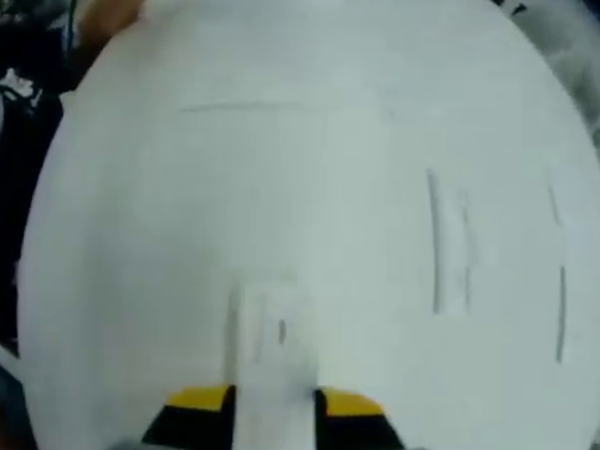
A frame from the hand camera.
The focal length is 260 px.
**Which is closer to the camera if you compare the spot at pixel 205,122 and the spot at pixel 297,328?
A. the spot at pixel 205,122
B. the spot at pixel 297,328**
B

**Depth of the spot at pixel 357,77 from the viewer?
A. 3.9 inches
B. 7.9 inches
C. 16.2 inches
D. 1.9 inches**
B

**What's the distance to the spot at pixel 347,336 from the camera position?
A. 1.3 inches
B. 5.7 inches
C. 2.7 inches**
B

